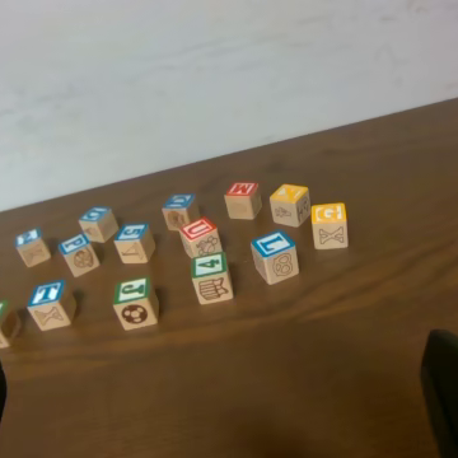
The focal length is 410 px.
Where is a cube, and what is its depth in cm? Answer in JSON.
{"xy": [136, 300], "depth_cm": 33.7}
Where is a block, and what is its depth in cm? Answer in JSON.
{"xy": [272, 247], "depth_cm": 35.0}
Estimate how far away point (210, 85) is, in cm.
55.1
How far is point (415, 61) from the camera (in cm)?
54.4
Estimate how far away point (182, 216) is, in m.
0.443
